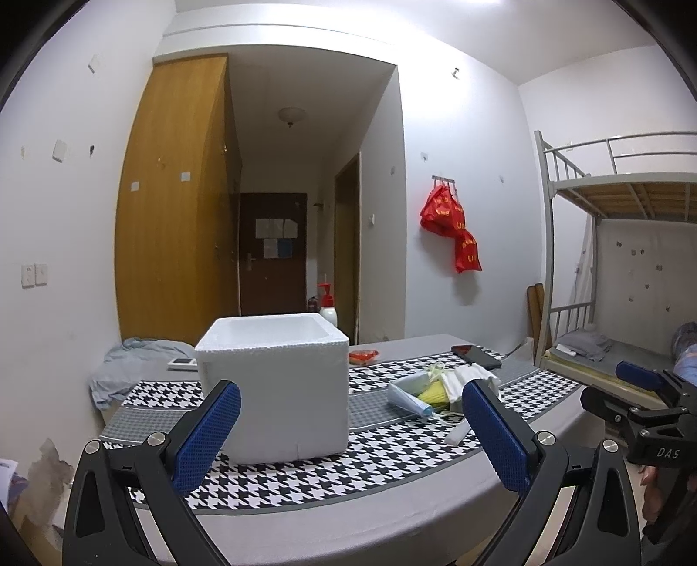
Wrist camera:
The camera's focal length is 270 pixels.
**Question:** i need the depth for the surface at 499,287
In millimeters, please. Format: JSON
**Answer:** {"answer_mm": 1963}

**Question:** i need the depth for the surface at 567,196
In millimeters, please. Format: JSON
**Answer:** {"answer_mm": 1204}

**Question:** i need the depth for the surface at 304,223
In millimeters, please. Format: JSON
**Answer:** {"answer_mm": 3984}

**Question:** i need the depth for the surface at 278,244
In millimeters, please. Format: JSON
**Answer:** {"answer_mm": 3908}

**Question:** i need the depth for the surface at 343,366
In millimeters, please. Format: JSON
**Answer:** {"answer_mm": 312}

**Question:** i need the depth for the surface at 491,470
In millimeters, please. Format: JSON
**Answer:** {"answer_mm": 258}

